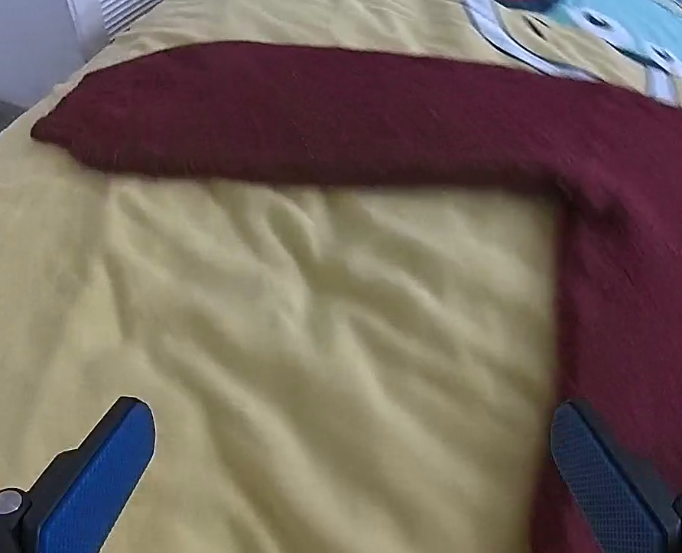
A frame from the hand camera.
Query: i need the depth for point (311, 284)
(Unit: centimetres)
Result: Around 16.6 centimetres.
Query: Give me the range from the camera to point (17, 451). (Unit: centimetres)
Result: Approximately 13.1 centimetres.
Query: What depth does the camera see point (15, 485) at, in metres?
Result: 0.124 metres, roughly.
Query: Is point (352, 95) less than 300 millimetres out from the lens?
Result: yep
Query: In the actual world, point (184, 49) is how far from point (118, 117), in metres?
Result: Straight line: 0.062 metres.
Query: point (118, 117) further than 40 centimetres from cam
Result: nope
